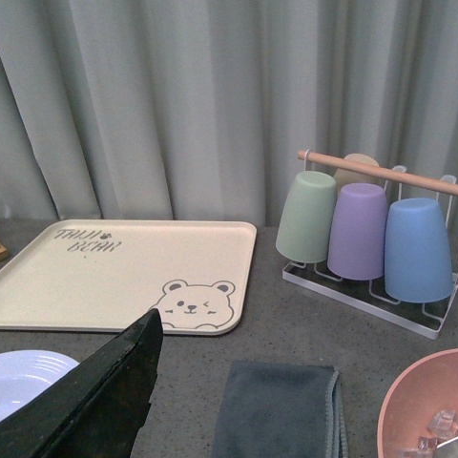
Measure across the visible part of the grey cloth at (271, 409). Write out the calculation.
Actual size ≈ 12.2 cm
Edges: (219, 409), (342, 409)
Apparent size = 342 - 219 = 123 px
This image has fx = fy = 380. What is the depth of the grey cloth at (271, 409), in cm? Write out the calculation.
Depth = focal length × actual size / apparent size = 380 × 12.2 / 123 = 37.7 cm
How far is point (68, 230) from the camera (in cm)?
70.1
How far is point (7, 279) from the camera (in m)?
0.579
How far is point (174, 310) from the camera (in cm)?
51.1
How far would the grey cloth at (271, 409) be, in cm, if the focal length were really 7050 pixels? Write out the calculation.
Depth = focal length × actual size / apparent size = 7050 × 12.2 / 123 = 699.3 cm
